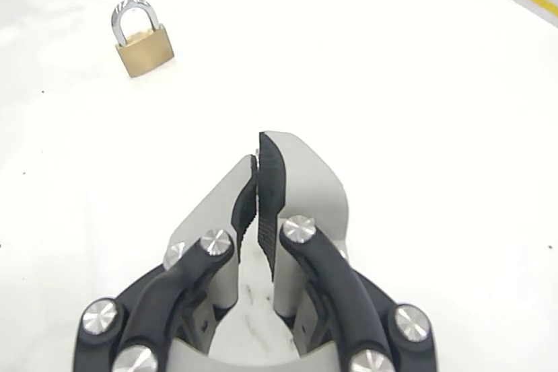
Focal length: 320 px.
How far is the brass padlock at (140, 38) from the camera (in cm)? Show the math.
Real size ≈ 6.0 cm
Endpoints: (124, 1), (153, 68)
Size in the image = √((153 − 124)² + (68 − 1)²) = 73 px
Distance from the camera = focal length × real size / size in the image = 320 × 6.0 / 73 = 26.3 cm
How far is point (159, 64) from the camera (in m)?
0.291
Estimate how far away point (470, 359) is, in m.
0.153
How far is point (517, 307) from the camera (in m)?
0.164
